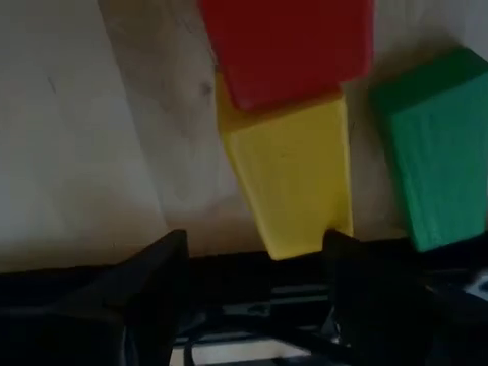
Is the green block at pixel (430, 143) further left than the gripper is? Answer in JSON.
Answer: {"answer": false}
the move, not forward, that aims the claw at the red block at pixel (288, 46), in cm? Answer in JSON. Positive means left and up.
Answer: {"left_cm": -0.2, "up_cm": 5.8}
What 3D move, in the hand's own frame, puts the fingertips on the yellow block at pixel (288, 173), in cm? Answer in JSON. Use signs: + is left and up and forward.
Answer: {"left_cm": -0.6, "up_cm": 2.8, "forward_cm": -1.4}
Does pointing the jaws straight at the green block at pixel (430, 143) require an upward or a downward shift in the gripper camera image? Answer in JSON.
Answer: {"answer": "up"}
